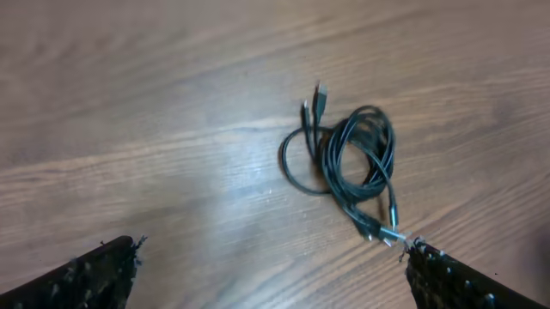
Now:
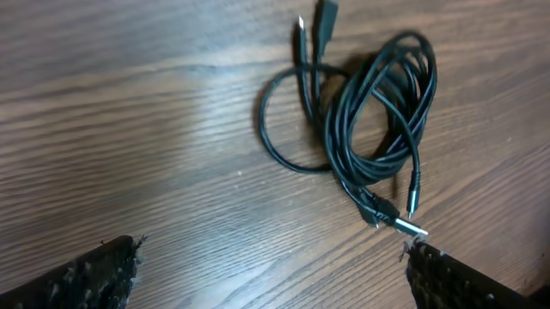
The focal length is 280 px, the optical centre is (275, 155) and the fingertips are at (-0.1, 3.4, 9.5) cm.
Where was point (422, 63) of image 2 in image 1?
[381, 124]
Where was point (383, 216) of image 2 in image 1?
[371, 227]
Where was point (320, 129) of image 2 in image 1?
[321, 165]
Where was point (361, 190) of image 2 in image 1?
[353, 209]
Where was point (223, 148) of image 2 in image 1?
[260, 176]
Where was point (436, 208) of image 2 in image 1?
[421, 232]
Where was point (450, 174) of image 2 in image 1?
[427, 205]
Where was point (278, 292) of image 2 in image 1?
[297, 287]
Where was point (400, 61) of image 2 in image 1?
[368, 124]
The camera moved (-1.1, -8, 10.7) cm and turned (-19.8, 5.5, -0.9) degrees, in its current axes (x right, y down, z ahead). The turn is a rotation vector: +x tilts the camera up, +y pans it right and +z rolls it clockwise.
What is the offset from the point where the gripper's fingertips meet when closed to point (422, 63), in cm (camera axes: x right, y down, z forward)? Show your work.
Same point in image 1: (381, 124)
Lens distortion: small
Without the rotation = (381, 124) rotated by (19.8, -5.5, 0.9) degrees = (362, 22)
Shift in x = 362 − 422 = -60 px
Pixels from centre = 362 − 275 = 87 px
Depth = (focal length × move right − pixels from centre × move ahead) ÷ shift = (280 × (-1.1) − 87 × 10.7) ÷ (-60) = (-308 − 930.9) ÷ (-60) = -1238.9 ÷ (-60) = 20.6 cm
Right of the camera = (x − centre x) × depth ÷ focal length = (422 − 275) × 20.6 ÷ 280 = 10.8 cm
Down from the camera = (y − centre y) × depth ÷ focal length = (63 − 155) × 20.6 ÷ 280 = -6.8 cm
From the fingertips = (right, down, depth) − fingertips = (10.8, -6.8, 20.6) − (-0.1, 3.4, 9.5) = (10.9, -10.2, 11.1) cm
Is that point where the fingertips would close? no
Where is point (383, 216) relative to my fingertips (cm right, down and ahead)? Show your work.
Same point in image 1: (371, 227)
Lens distortion: small
Without the rotation = (371, 227) rotated by (19.8, -5.5, 0.9) degrees = (339, 129)
Shift in y = 129 − 216 = -87 px
Pixels from centre = 129 − 155 = -26 px
Depth = (focal length × move down − pixels from centre × move ahead) ÷ shift = (280 × (-8) − (-26) × 10.7) ÷ (-87) = (-2240 − (-278.2)) ÷ (-87) = -1961.8 ÷ (-87) = 22.5 cm
Right of the camera = (x − centre x) × depth ÷ focal length = (383 − 275) × 22.5 ÷ 280 = 8.7 cm
Down from the camera = (y − centre y) × depth ÷ focal length = (216 − 155) × 22.5 ÷ 280 = 4.9 cm
From the fingertips = (right, down, depth) − fingertips = (8.7, 4.9, 22.5) − (-0.1, 3.4, 9.5) = (8.8, 1.5, 13.0) cm
Is that point where the fingertips would close? no
